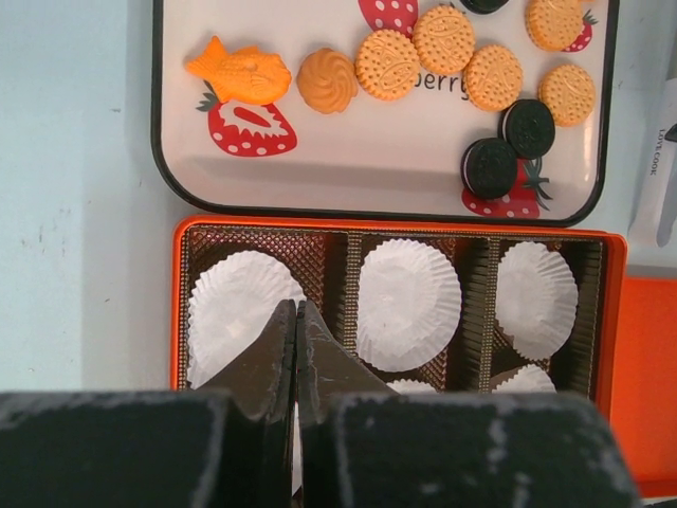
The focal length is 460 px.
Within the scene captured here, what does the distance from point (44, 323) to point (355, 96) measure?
0.824ft

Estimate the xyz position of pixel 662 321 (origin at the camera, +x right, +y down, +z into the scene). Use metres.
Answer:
(0.305, 0.064, 0.453)

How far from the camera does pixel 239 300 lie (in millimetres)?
299

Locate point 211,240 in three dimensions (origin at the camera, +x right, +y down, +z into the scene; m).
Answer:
(-0.083, -0.009, 0.288)

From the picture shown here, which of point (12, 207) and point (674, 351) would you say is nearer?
point (12, 207)

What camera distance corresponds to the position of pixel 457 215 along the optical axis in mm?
344

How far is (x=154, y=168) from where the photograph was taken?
278mm

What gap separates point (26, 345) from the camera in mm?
259

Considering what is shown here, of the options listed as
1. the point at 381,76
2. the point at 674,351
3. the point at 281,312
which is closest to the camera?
the point at 281,312

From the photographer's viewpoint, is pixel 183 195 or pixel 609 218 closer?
pixel 183 195

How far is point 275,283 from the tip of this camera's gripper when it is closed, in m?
0.157

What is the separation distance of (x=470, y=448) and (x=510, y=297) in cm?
37.1

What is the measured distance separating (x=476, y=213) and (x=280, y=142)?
15.9 centimetres

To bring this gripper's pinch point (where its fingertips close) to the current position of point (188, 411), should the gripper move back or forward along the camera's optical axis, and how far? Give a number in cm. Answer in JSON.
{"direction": "back", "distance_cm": 11.7}

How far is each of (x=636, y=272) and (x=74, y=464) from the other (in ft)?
1.642

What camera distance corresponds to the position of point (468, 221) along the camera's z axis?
348mm

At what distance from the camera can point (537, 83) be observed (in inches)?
14.76

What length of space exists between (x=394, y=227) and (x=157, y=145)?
0.151 m

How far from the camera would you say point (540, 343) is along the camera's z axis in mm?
383

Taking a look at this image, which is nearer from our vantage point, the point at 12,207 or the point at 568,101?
the point at 12,207

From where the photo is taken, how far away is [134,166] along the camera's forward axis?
27.4cm

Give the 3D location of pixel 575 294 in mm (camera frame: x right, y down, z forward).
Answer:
(187, 32, 375)

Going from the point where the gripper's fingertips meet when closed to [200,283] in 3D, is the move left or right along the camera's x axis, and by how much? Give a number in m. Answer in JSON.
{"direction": "left", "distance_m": 0.071}

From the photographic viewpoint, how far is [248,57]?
10.90 inches

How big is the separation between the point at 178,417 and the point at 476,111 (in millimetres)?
367

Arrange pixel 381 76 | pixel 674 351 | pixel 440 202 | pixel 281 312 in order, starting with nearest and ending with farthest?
pixel 281 312 < pixel 381 76 < pixel 440 202 < pixel 674 351

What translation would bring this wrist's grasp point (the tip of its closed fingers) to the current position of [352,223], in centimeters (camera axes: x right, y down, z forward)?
(2.2, -3.6, 12.6)
